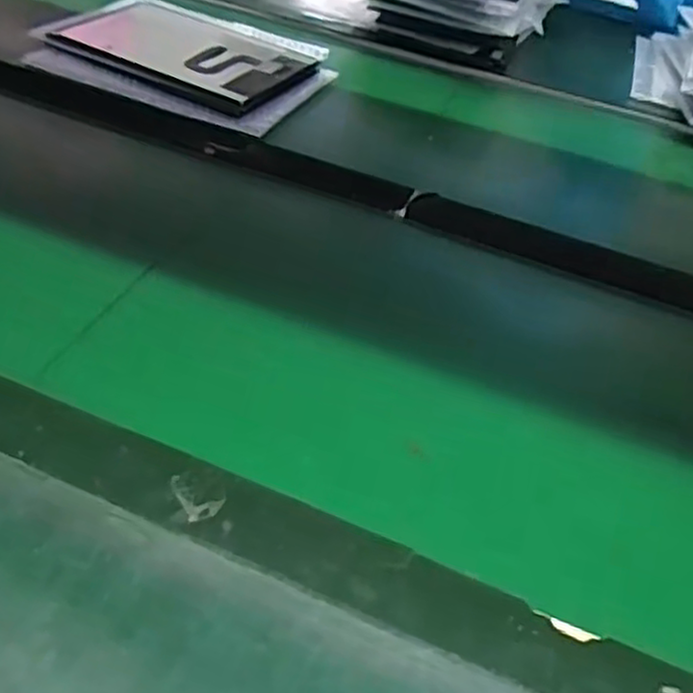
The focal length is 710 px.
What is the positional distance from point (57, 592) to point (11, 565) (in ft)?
0.087

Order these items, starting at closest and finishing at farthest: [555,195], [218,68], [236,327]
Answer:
[236,327]
[218,68]
[555,195]

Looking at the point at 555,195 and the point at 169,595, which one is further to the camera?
the point at 555,195

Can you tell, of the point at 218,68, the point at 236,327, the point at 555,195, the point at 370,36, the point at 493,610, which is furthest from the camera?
the point at 555,195

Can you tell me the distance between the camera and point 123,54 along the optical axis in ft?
2.325

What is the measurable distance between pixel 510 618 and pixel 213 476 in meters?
0.162

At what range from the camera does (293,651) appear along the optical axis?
1.051 feet

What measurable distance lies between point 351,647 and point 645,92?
2.467ft

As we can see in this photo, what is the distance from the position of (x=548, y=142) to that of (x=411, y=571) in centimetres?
68.0

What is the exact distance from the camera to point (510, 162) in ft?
3.025

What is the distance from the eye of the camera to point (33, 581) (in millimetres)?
327

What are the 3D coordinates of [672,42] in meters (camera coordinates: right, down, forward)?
(0.413, -0.386, 0.918)

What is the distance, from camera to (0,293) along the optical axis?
0.550 meters

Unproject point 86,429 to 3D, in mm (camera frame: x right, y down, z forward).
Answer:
(-140, 45, 381)

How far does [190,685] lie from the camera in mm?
304

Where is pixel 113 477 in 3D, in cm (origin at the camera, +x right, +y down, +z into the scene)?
(-12.1, 6.8, 36.8)

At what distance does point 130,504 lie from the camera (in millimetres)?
358

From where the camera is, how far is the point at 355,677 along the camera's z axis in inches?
12.45

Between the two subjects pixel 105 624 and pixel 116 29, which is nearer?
pixel 105 624

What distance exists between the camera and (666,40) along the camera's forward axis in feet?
3.056

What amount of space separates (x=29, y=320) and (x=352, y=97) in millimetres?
470

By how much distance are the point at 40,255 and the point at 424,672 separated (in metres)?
0.442

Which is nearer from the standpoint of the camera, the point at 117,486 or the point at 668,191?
the point at 117,486
